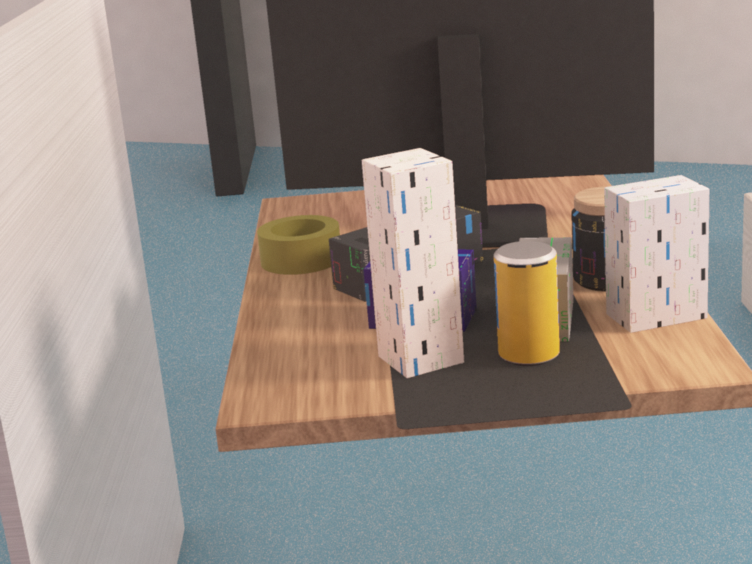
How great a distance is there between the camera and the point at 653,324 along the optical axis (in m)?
1.395

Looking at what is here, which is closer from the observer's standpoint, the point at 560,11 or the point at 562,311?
the point at 562,311

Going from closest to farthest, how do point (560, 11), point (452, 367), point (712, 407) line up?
point (712, 407)
point (452, 367)
point (560, 11)

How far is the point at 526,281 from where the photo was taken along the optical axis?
4.236ft

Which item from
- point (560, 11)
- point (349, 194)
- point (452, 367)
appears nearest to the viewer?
point (452, 367)

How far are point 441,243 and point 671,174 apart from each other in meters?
2.963

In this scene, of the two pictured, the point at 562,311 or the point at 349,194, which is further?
the point at 349,194

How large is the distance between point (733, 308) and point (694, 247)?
1.699m

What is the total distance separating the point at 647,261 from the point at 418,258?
0.268 meters

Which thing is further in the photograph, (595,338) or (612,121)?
(612,121)

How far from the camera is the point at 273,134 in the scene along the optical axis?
15.980 ft

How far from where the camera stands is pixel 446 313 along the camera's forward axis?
4.337 feet

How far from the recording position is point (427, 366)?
4.366ft

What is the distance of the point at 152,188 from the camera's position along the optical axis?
445.0cm

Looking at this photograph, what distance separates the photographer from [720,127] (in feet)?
13.538

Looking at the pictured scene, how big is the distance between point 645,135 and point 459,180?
0.263 m

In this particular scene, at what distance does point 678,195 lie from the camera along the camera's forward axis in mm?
1351

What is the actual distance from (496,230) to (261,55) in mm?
3195

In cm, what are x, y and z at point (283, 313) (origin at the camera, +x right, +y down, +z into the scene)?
(-11.5, 3.9, 153.4)

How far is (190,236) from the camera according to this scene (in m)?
3.881

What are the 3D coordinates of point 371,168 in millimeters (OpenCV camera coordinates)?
(-4, -118, 1285)

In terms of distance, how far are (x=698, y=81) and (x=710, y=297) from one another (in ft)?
4.188

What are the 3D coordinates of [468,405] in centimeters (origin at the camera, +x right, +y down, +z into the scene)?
(9.4, 12.5, 125.4)
